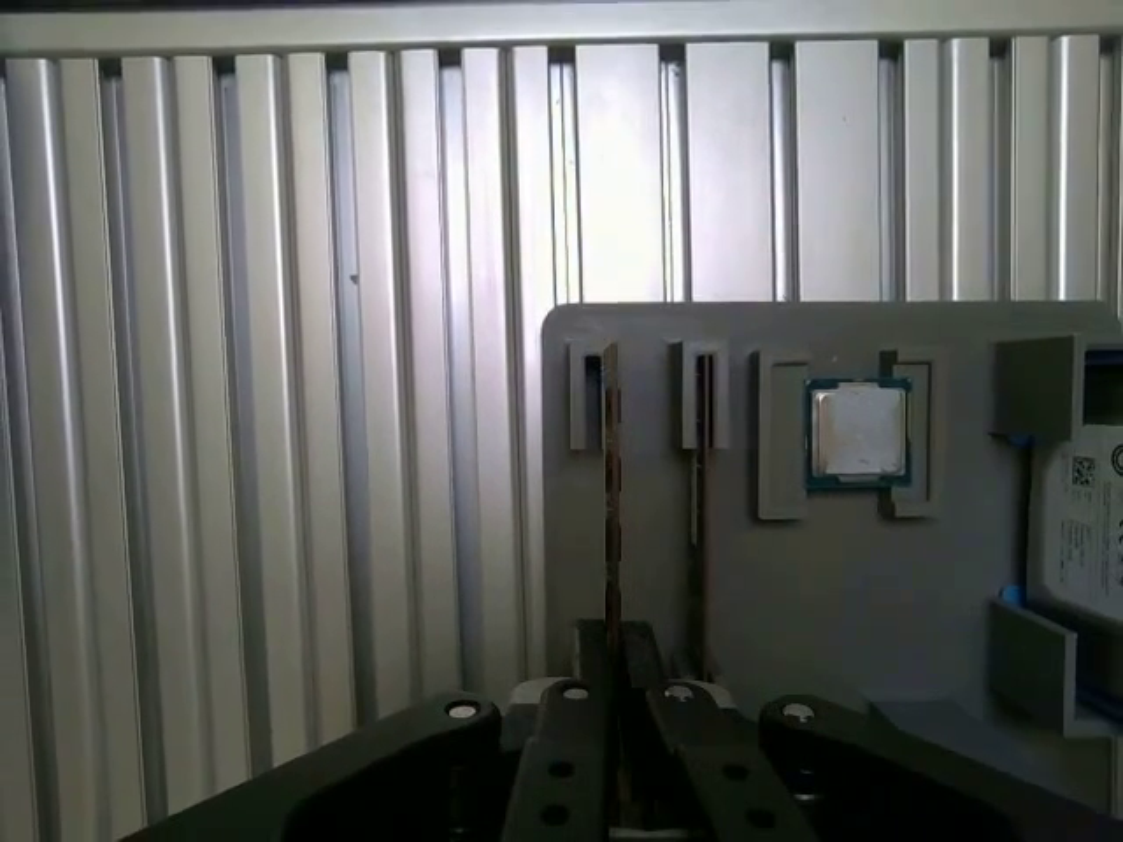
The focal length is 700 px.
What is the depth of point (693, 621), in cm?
24.6
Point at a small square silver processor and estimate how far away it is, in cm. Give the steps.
Position in the image: (860, 420)
Endpoints: (858, 381), (858, 481)
Apparent size = 481 − 381 = 100 px
Real size ≈ 3.4 cm
Depth = focal length × real size / apparent size = 700 × 3.4 / 100 = 23.8 cm
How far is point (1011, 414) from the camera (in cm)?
23.5
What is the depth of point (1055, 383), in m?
0.21
